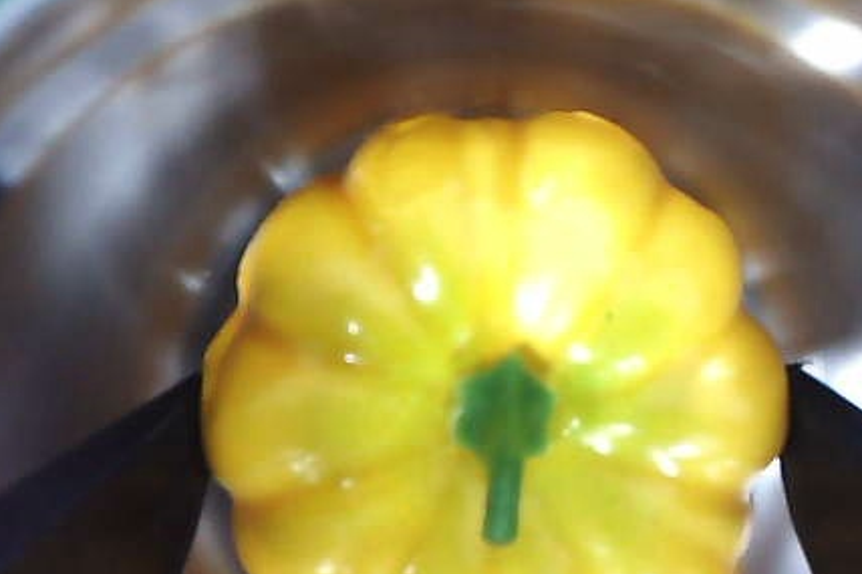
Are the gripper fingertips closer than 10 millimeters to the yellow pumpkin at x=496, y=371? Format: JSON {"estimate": false}
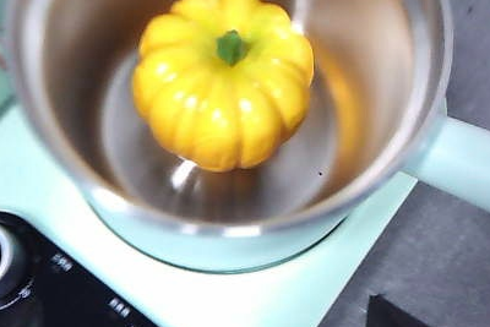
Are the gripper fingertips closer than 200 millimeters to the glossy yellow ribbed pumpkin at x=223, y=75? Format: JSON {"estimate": true}
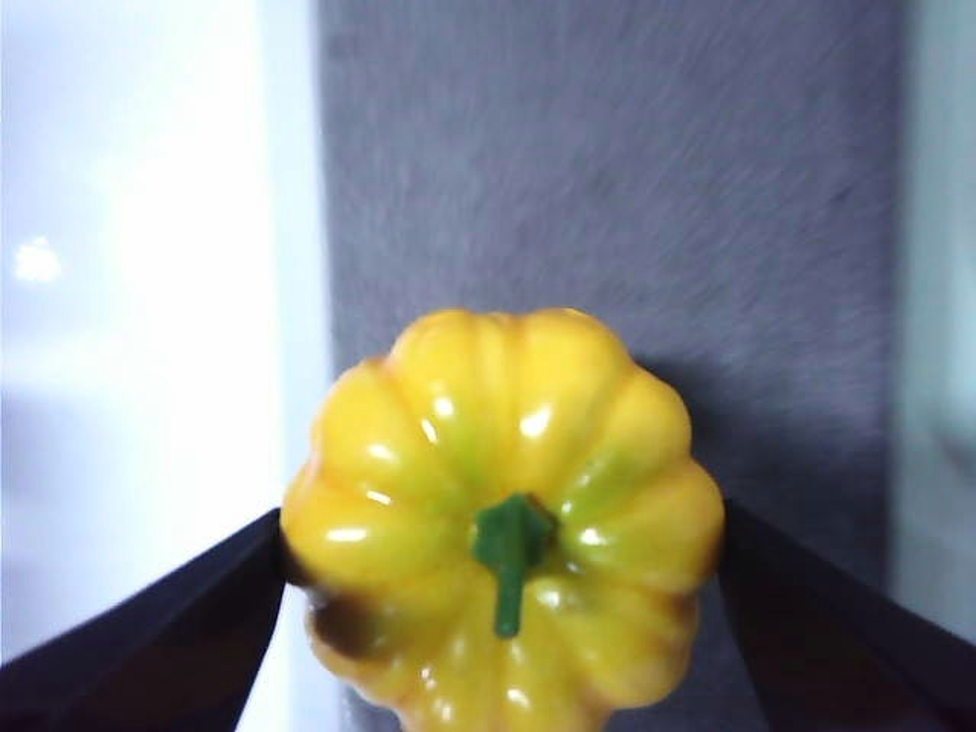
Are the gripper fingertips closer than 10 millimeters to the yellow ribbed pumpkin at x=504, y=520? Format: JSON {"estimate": false}
